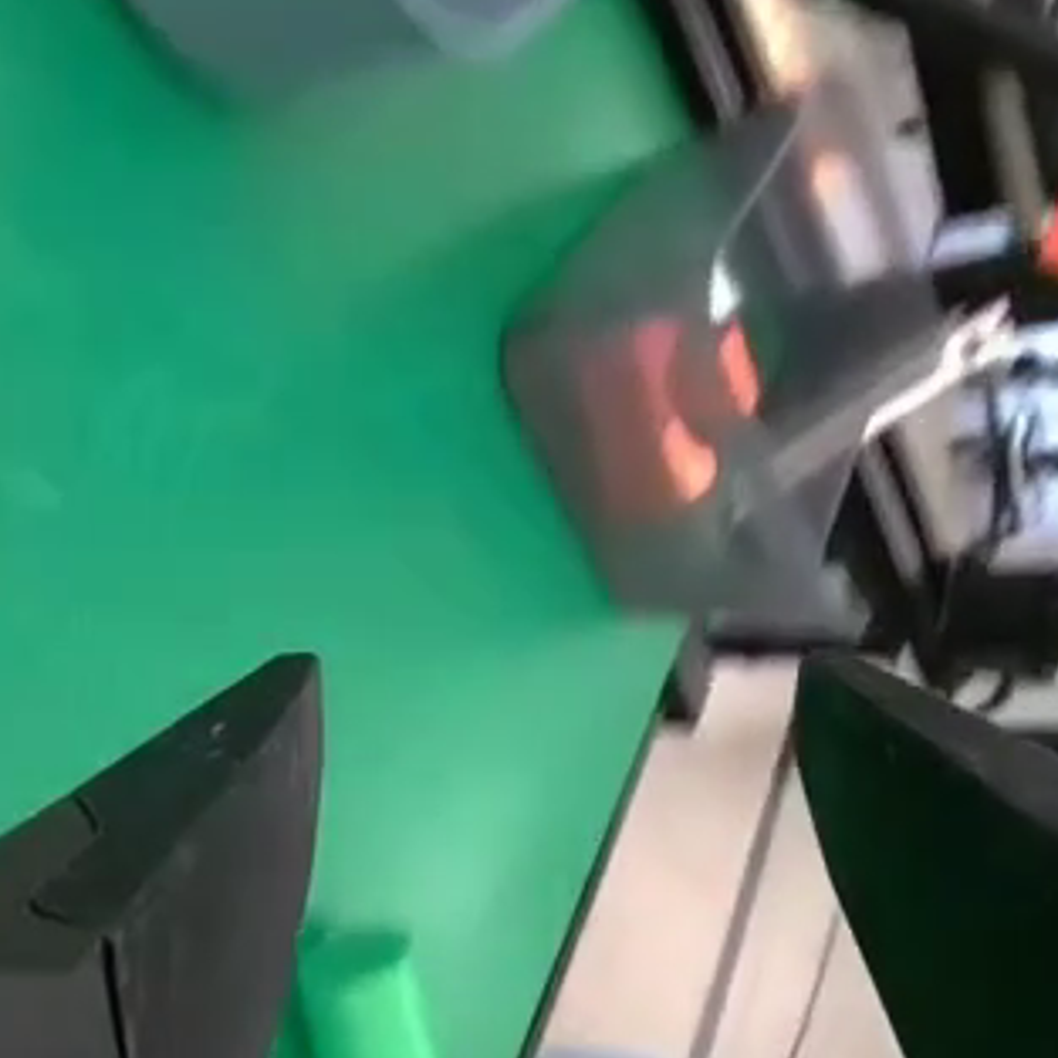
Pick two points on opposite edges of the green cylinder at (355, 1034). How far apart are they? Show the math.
Real size ~ 2.7 cm
Edges: (313, 1045), (428, 1016)
Apparent size = sqrt((428 - 313)**2 + (1045 - 1016)**2) = 119 px
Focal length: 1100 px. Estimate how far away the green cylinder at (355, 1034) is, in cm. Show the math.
Distance from the camera = focal length * real size / apparent size = 1100 * 2.7 / 119 = 25.0 cm
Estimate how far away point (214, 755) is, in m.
0.08
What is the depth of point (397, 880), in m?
0.30
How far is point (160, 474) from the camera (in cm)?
25.2
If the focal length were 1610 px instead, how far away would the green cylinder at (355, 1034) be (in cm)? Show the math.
Distance from the camera = focal length * real size / apparent size = 1610 * 2.7 / 119 = 36.5 cm
